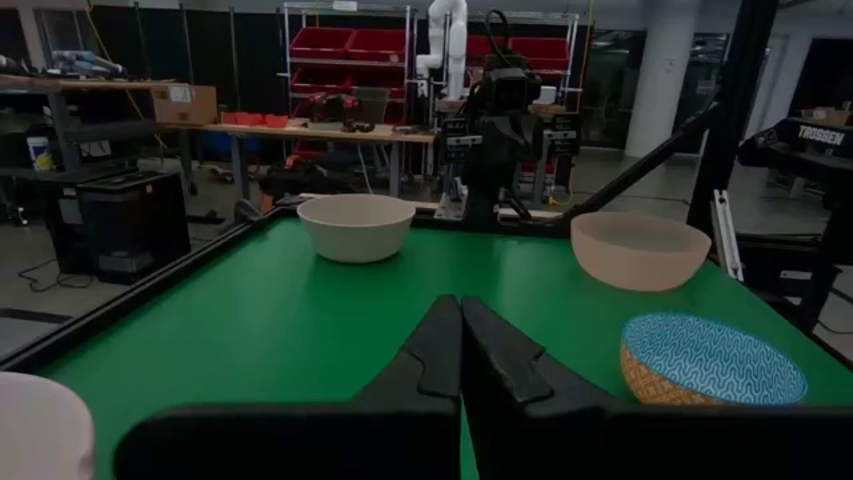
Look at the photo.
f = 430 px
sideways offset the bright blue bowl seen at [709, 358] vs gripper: Approximately 21.4 cm to the right.
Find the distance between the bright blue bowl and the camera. Somewhere near 34.4 cm.
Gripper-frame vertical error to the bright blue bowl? Just 14.8 cm down.
